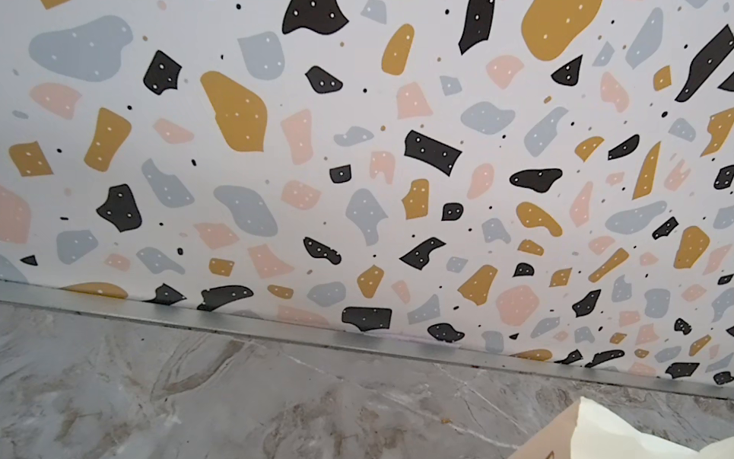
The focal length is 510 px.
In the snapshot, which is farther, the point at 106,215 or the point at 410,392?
the point at 410,392

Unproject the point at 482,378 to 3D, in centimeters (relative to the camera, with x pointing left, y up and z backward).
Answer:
(-13.3, -16.1, -55.4)

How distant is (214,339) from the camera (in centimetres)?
48.2

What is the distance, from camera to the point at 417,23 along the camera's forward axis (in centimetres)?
40.1

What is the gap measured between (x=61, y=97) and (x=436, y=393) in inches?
15.36

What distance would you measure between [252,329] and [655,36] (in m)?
0.428

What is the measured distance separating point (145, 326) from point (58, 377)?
80mm

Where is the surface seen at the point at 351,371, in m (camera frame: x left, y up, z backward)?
(0.014, -0.136, -0.503)

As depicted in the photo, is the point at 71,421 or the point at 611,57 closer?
the point at 71,421

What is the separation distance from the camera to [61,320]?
0.451m

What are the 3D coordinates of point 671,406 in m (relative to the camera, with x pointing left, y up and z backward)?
(-0.417, -0.224, -0.629)

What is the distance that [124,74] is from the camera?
400mm

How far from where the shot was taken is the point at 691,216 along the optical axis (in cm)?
53.5

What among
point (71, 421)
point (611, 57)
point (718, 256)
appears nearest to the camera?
point (71, 421)

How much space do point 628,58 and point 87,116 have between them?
42.1 centimetres

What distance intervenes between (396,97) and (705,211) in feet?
1.204

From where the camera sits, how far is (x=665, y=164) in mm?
494

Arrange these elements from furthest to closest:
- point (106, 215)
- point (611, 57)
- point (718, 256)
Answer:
point (718, 256)
point (106, 215)
point (611, 57)

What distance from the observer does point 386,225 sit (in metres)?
0.499

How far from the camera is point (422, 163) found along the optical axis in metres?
0.465

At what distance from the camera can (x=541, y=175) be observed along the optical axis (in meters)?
0.488

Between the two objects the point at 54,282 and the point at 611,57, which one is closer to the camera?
the point at 611,57

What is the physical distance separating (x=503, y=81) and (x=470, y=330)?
28.1 centimetres
